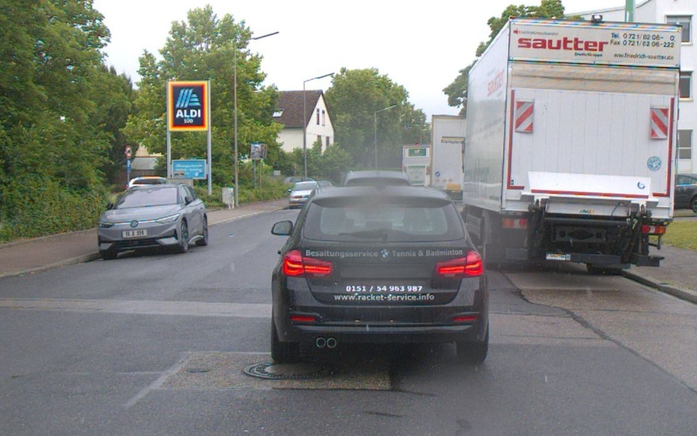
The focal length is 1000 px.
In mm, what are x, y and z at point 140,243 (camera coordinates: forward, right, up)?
(21801, -4485, -522)

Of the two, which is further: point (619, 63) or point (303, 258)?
point (619, 63)

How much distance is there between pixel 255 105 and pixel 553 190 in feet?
164

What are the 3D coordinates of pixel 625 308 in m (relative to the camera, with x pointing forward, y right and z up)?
(12.17, 3.37, -1.06)

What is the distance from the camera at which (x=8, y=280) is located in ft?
54.6

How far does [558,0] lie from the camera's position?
73.0 meters

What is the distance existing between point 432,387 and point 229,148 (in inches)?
2141

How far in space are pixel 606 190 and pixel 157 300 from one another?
21.5 feet

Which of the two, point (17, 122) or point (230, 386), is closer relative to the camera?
point (230, 386)

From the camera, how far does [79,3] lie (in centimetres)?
3333

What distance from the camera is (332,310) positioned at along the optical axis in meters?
7.38

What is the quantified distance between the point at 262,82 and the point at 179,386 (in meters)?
57.2

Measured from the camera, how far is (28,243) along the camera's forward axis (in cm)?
2471

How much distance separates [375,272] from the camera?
24.3ft

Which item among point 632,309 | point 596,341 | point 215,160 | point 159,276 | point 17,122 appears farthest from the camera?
point 215,160

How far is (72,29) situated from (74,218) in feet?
18.5

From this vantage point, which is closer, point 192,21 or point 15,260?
point 15,260

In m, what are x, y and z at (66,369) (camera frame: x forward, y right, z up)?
(8.14, -2.26, -1.15)

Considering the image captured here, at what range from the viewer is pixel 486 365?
7.78 metres

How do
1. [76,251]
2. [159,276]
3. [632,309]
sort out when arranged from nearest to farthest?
[632,309]
[159,276]
[76,251]

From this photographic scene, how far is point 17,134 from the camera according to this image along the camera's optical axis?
26.2 metres

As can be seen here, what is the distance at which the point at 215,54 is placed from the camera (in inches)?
2391

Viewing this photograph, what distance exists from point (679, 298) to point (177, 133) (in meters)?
49.8
